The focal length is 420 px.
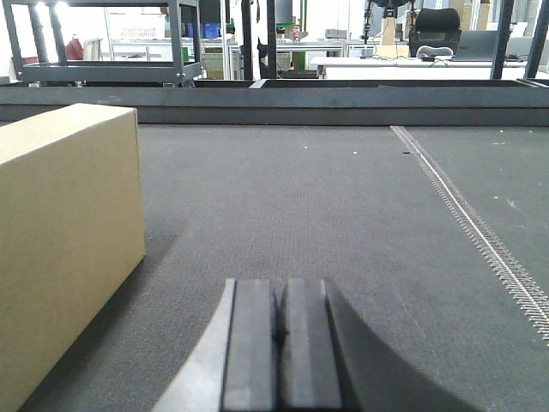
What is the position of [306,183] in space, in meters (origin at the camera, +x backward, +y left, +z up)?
(-0.635, -0.049, 0.013)

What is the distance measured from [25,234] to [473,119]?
2.997 feet

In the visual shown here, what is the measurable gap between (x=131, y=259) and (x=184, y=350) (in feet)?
0.419

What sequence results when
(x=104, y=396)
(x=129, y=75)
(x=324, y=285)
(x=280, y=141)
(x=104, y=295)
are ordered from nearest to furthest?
1. (x=324, y=285)
2. (x=104, y=396)
3. (x=104, y=295)
4. (x=280, y=141)
5. (x=129, y=75)

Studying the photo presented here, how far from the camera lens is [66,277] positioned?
30.1cm

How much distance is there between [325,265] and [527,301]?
0.175 meters

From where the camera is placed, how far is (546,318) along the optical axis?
34.3 cm

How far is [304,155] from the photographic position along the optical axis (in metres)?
0.763

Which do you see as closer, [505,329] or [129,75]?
[505,329]

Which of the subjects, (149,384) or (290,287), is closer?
(290,287)

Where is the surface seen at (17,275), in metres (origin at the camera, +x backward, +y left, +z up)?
(-0.251, 0.151, -0.049)

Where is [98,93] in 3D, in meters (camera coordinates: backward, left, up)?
(-1.002, 0.413, 0.232)

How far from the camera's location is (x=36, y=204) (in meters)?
0.262

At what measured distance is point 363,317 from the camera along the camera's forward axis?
1.148ft

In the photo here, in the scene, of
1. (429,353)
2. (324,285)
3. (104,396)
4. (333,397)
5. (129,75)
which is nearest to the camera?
(333,397)

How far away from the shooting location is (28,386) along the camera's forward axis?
271 millimetres

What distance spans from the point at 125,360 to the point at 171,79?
156.1cm

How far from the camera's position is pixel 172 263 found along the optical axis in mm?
425

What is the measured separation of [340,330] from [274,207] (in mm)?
466

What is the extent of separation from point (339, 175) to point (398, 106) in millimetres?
362

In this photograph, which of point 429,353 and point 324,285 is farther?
point 429,353

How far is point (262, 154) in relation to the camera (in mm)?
774

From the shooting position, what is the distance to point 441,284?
387 millimetres
